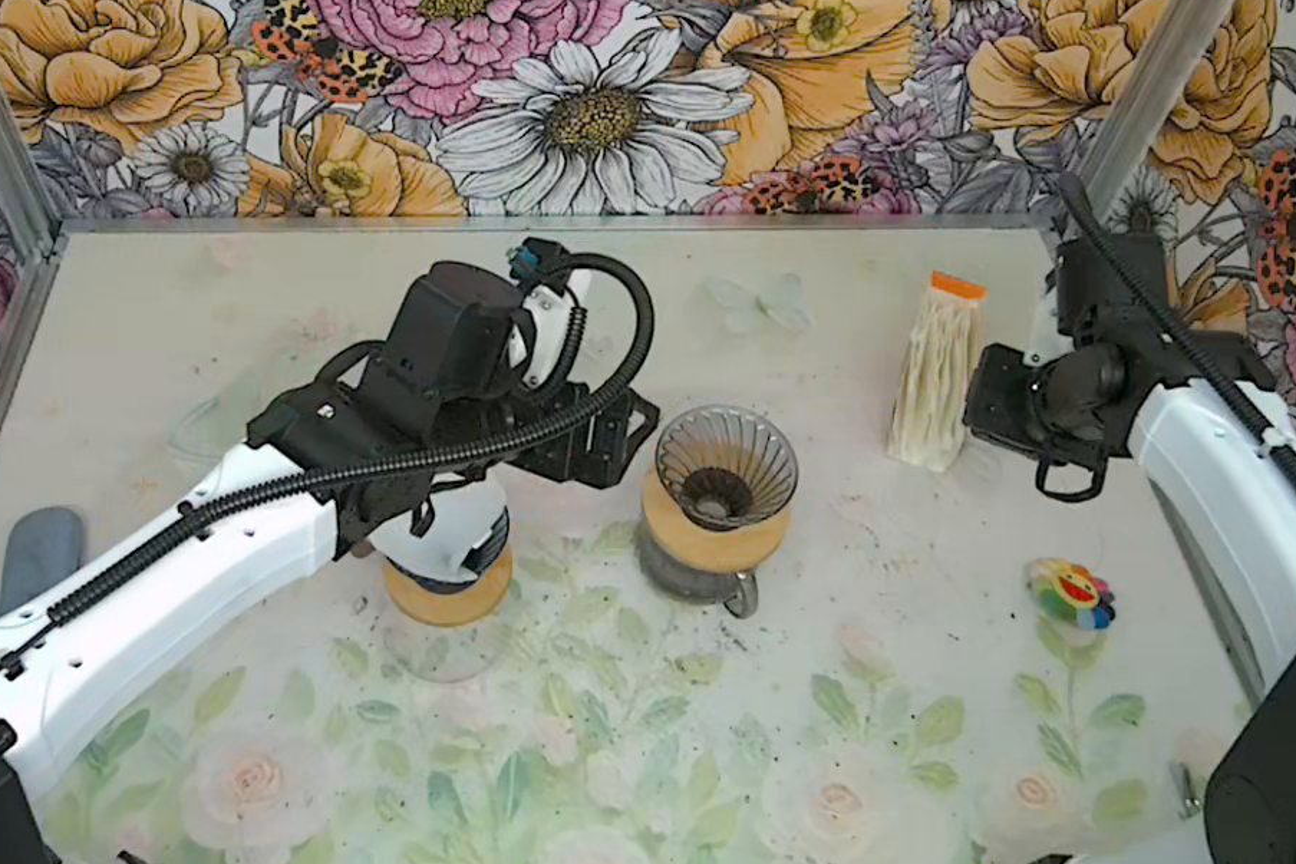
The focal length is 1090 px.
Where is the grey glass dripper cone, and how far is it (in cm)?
(735, 470), 89.7 cm
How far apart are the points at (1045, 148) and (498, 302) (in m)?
0.873
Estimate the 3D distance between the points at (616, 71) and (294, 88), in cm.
33.6
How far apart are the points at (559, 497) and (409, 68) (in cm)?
46.1
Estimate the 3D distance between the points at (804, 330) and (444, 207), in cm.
42.8
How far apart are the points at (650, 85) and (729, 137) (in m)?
0.120
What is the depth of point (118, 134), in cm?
118.5
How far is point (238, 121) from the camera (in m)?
1.172
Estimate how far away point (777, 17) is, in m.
1.079
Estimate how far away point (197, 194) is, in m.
1.252
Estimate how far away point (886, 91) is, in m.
1.150
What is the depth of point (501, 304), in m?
0.598
